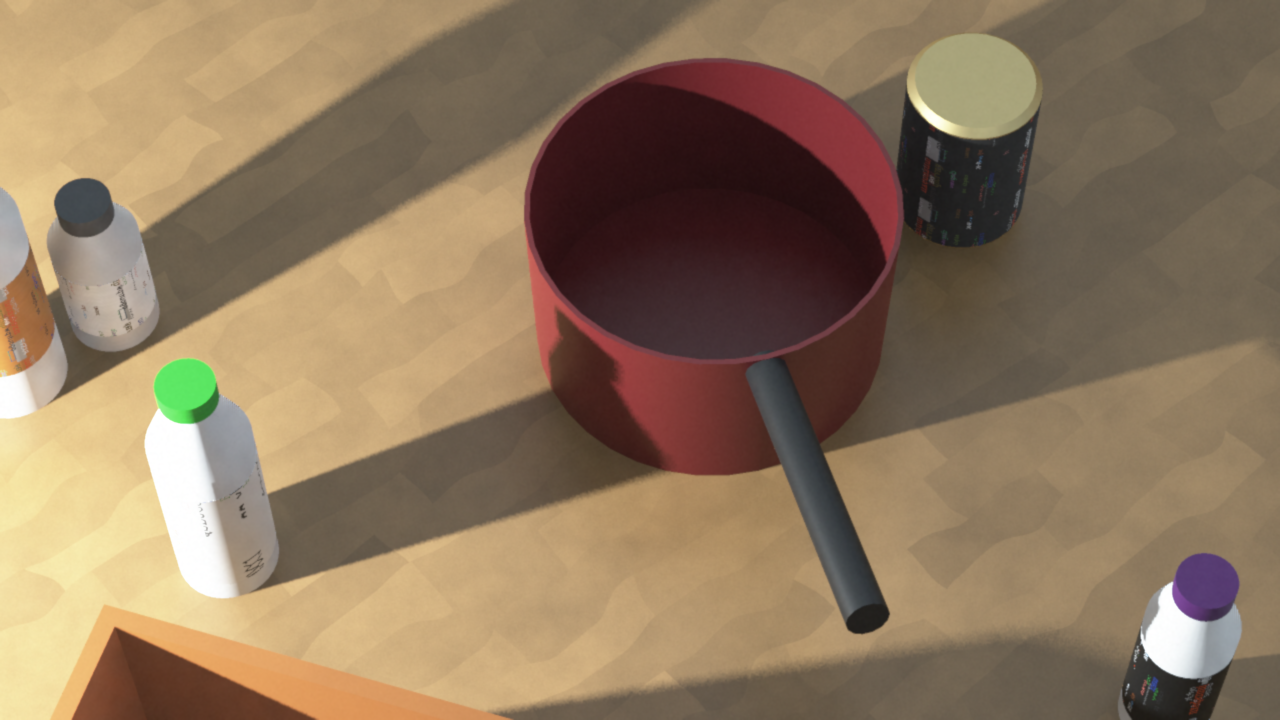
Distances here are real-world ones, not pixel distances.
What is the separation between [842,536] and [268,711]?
283 mm

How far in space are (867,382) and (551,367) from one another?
173 millimetres

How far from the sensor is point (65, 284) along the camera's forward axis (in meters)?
1.53

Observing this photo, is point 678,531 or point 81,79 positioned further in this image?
point 81,79

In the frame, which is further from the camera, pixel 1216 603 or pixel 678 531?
pixel 678 531

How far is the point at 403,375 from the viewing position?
61.49 inches

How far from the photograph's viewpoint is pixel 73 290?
1.53 meters

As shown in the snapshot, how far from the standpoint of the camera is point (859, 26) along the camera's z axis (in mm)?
1697

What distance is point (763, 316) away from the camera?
157.7 centimetres

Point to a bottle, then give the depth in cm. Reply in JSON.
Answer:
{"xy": [210, 483], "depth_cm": 138.9}

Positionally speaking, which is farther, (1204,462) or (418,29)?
(418,29)

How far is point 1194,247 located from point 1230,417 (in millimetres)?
115

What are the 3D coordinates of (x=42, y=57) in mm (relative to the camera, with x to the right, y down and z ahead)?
(-358, -181, 1687)

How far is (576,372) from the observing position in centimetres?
149.6

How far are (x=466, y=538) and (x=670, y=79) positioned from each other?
0.28 m

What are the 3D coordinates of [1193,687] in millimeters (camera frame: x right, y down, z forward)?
(270, 160, 1374)

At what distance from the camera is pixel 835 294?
1.58 m

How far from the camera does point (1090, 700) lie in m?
1.45
